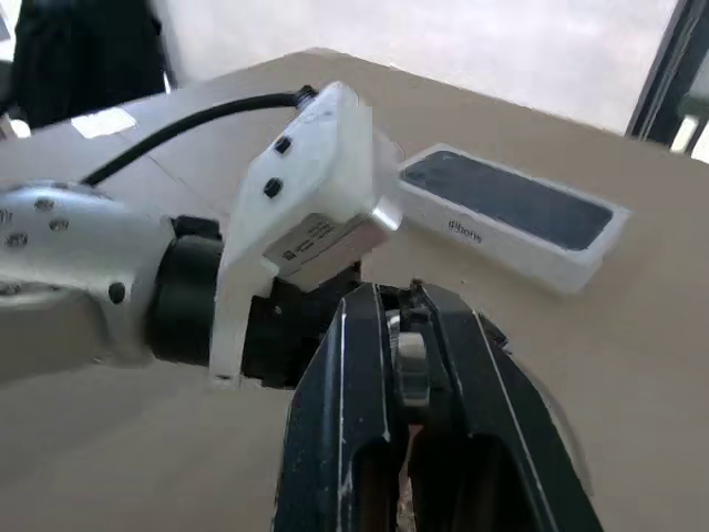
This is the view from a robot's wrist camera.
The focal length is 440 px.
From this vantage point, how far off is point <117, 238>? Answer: The range from the camera to point <117, 238> is 15.2 cm.
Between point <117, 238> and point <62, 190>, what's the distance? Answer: The vector from point <117, 238> to point <62, 190> has a length of 3.2 cm.
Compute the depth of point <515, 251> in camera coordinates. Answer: The distance between the lens and point <515, 251> is 30.3 cm.
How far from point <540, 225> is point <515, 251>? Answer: Point <515, 251> and point <540, 225> are 2.8 cm apart.
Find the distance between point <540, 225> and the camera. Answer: The camera sees point <540, 225> at a depth of 31.0 cm.
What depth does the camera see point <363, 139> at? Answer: The estimated depth of point <363, 139> from the camera is 12.3 cm.
